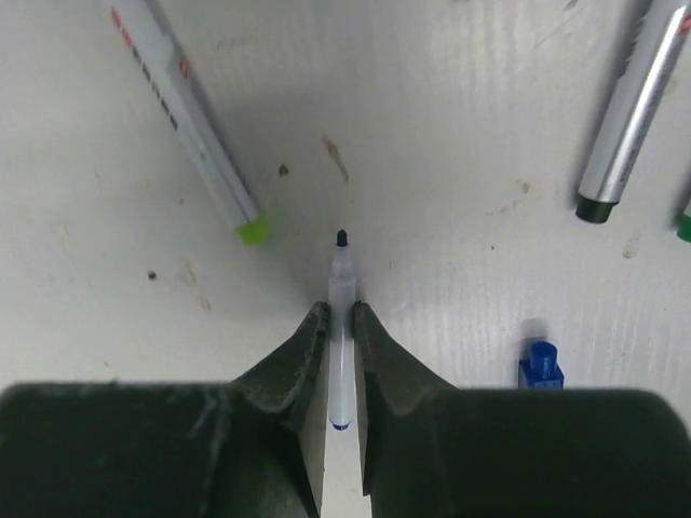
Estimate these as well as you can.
Prompt: Which way is the black-ended pen at pixel (665, 22), left or right of the gripper jaws?
Response: Right

Prompt: How far in the gripper's pointing direction does the black-ended pen at pixel (665, 22) lie beyond the fingertips?
Response: 0.020 meters

